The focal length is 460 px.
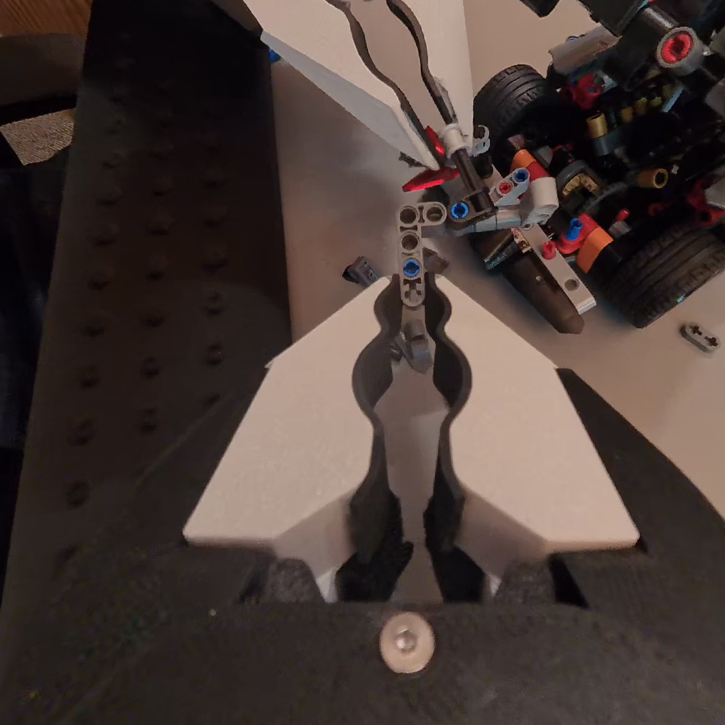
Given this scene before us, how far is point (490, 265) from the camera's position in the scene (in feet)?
0.612

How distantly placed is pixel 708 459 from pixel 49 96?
0.525 m

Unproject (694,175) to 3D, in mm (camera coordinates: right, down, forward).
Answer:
(135, -77, 166)

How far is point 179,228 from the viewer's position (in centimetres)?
20.8

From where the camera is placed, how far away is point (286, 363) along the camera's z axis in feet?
0.321

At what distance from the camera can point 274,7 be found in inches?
4.94

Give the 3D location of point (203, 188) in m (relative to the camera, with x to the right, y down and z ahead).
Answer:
(-0.071, -0.082, 0.215)

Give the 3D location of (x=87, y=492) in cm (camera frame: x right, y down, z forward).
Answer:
(-9.3, 4.3, 17.7)

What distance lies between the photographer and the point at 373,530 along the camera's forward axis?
78mm

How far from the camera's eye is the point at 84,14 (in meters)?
0.566

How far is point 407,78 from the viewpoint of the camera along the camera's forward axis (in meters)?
0.250

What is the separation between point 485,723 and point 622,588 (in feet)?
0.081

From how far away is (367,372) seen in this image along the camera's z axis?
0.319 ft

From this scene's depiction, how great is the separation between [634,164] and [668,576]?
0.184m

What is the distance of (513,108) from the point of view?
184 millimetres

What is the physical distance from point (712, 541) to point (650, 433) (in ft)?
0.432
